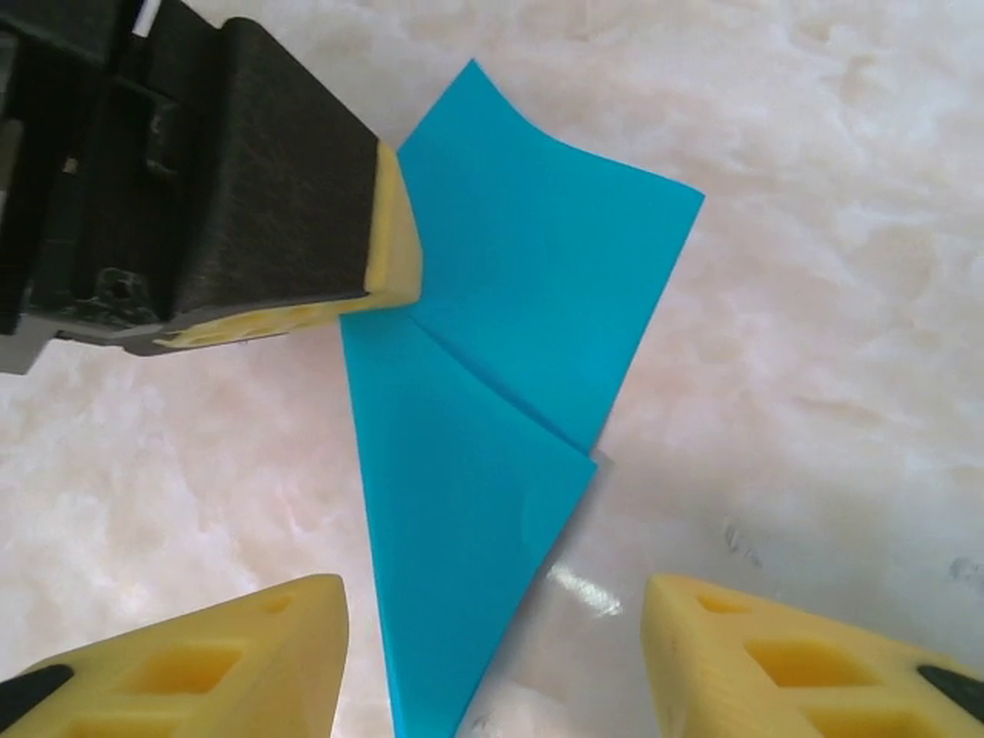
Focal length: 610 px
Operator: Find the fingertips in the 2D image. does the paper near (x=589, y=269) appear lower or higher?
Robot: In the 2D image, the paper near (x=589, y=269) appears higher than the fingertips.
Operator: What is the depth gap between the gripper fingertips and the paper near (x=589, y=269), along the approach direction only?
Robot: 126 mm more.
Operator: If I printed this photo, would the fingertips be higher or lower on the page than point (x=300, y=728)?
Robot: The fingertips are higher in the photo.
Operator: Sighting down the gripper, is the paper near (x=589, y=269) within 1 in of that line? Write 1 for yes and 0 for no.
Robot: 0
